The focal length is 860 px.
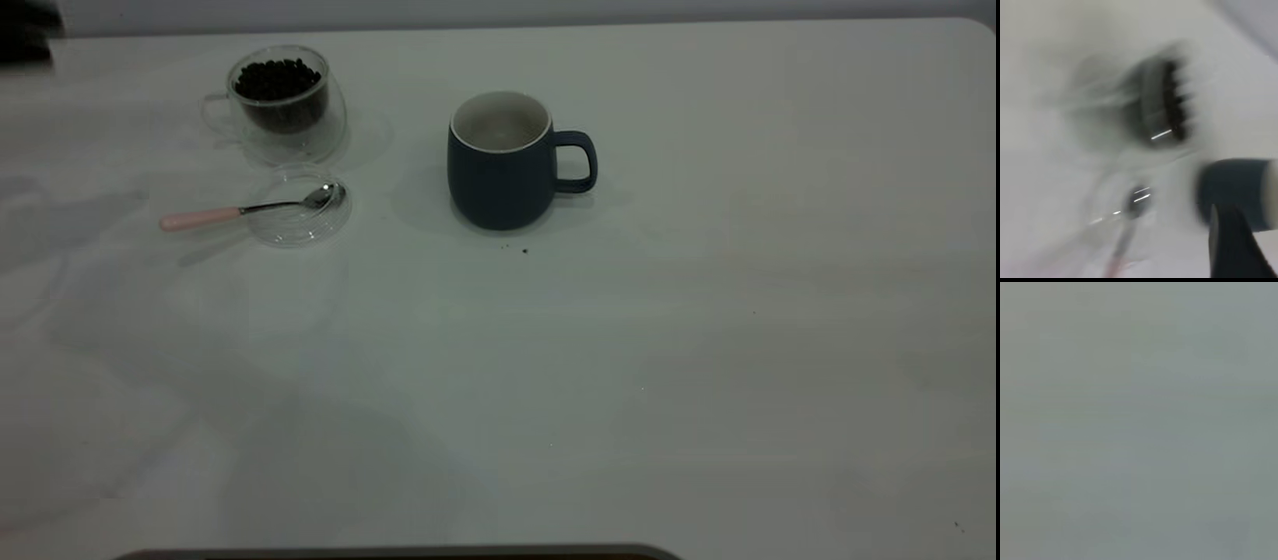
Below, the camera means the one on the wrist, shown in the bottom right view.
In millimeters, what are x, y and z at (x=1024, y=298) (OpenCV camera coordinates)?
(-75, -81, 589)

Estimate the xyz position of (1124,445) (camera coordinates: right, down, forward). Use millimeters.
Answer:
(-9, 15, 528)

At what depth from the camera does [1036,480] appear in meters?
0.52

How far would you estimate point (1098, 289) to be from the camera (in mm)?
591

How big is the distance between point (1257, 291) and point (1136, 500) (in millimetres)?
175

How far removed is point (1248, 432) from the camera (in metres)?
0.53

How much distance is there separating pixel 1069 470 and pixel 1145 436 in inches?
2.00

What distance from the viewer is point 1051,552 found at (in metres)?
0.49

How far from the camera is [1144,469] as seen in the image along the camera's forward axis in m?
0.52

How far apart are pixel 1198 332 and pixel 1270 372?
0.06m

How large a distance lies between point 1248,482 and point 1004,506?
143mm

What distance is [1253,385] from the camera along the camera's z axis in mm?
546

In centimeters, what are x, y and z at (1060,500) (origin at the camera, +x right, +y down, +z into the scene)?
(-4.6, 4.7, 51.0)

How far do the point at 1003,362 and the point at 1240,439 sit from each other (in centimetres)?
15.9

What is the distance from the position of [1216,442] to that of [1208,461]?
0.01 m

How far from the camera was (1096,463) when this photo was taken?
52.2cm

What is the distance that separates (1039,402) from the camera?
1.792 feet

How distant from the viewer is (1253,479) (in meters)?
0.51
